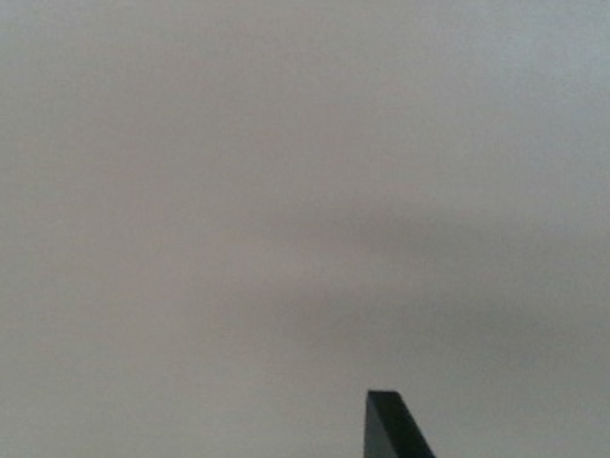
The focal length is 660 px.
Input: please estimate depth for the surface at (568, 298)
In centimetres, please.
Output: 63.9 cm
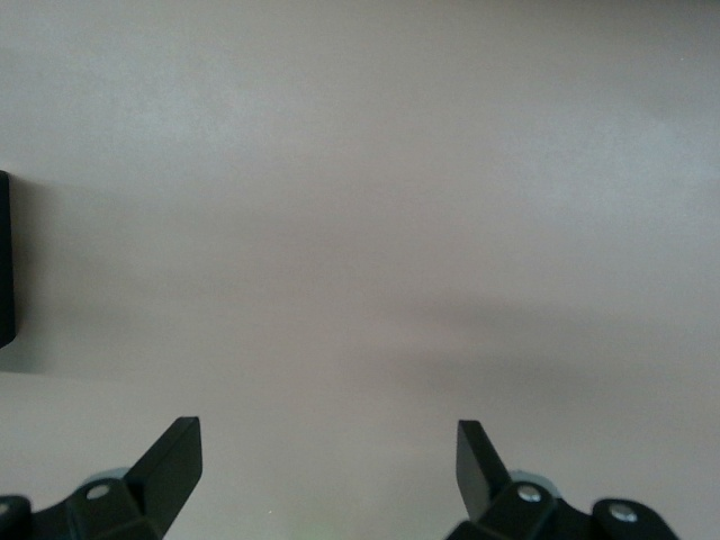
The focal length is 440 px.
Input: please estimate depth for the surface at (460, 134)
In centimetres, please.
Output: 54.4 cm
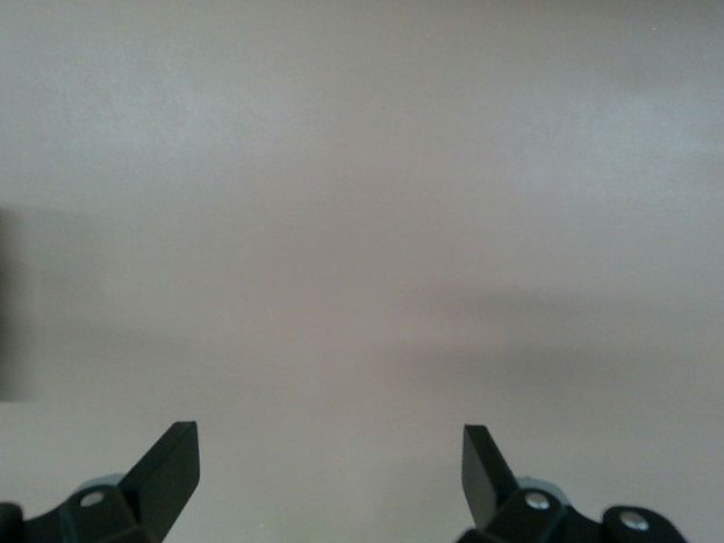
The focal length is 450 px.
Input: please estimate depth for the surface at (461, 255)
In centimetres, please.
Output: 56.5 cm
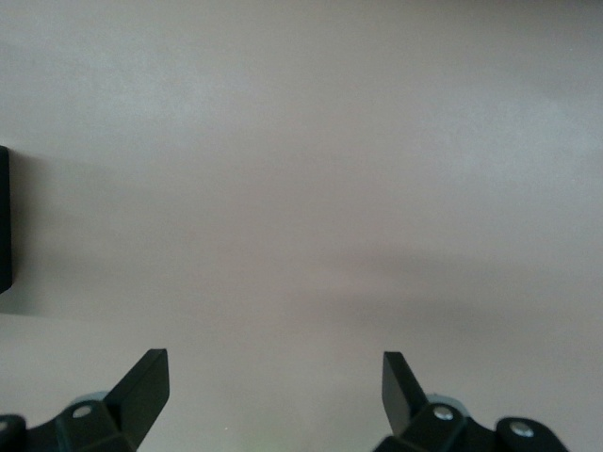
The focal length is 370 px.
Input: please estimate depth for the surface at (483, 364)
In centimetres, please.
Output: 61.3 cm
